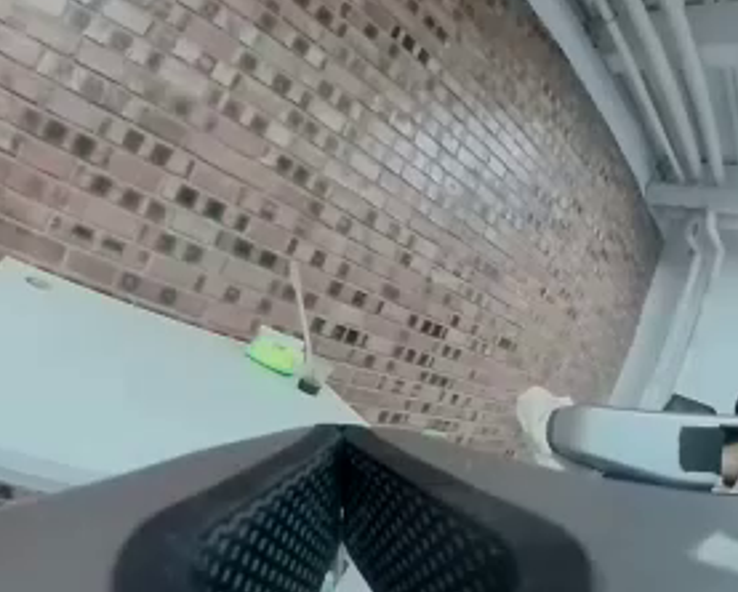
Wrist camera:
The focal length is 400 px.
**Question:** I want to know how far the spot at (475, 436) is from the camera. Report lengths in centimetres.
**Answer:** 189.7 centimetres

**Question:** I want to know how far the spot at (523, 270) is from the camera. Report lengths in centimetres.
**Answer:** 176.9 centimetres

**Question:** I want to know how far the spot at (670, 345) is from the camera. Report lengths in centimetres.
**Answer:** 270.7 centimetres

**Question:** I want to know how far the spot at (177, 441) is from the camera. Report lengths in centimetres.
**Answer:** 48.5 centimetres

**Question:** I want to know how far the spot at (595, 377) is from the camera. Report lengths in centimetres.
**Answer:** 270.9 centimetres

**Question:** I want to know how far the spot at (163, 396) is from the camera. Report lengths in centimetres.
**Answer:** 57.1 centimetres

